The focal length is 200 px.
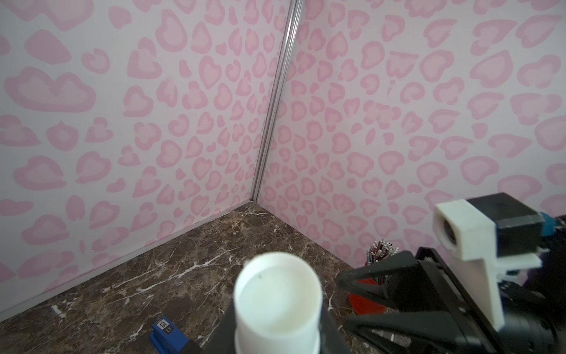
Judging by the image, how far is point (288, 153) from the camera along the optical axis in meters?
0.823

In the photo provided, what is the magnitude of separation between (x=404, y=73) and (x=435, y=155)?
0.775ft

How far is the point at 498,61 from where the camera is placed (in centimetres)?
47.0

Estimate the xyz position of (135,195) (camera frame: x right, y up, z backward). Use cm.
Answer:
(-35.2, -4.5, -50.0)

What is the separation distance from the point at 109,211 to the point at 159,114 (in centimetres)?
24.4

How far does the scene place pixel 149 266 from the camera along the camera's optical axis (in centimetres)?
50.5

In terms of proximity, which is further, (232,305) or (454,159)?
(454,159)

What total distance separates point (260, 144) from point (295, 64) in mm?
319

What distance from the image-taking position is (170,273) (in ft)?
1.648

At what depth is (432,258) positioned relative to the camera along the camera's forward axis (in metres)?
0.201

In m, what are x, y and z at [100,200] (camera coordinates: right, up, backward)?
(-0.388, -0.049, -0.440)

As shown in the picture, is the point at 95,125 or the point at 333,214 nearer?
the point at 95,125

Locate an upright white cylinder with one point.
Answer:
(277, 300)

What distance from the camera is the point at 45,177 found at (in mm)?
355

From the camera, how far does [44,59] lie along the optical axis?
1.011 feet

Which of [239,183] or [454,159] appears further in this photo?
[239,183]

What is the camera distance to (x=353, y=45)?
2.051ft

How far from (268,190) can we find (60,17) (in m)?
0.738
